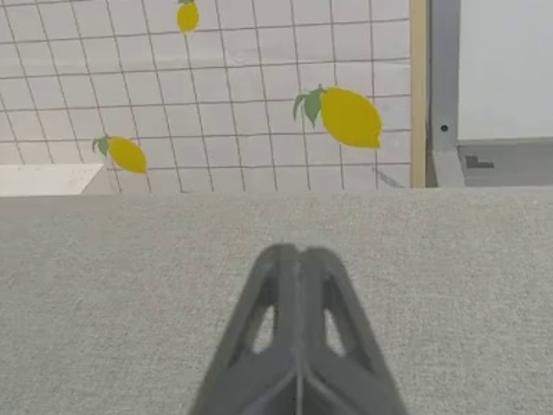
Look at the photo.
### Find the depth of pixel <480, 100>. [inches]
43.2 in from the camera.

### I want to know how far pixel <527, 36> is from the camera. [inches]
The camera is 40.7 in from pixel <527, 36>.

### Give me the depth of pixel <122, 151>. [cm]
About 103.8 cm.

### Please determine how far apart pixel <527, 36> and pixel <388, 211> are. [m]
That's roughly 0.738 m.

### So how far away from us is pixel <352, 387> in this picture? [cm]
8.1 cm or so.

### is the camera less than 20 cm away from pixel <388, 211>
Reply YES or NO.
NO

